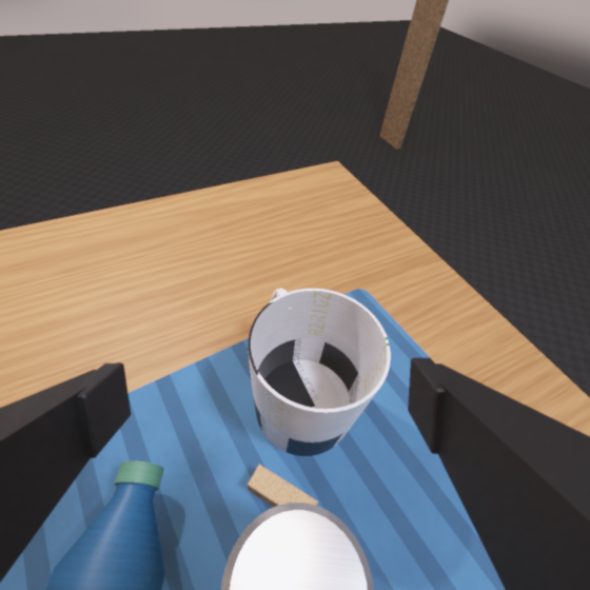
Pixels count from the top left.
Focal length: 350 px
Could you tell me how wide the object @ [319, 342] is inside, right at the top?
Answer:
9.4 cm.
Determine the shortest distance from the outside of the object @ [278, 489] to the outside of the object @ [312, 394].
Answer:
2.2 cm.
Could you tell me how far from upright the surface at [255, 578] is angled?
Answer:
90°.
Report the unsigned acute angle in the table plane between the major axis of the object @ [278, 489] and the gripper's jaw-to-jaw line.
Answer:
29°.
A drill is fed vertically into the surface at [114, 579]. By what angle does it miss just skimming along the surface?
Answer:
67°.
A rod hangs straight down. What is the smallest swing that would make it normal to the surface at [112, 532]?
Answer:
26°.
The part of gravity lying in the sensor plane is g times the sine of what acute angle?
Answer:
40°.
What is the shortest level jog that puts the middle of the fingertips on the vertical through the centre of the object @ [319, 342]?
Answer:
8.9 cm.
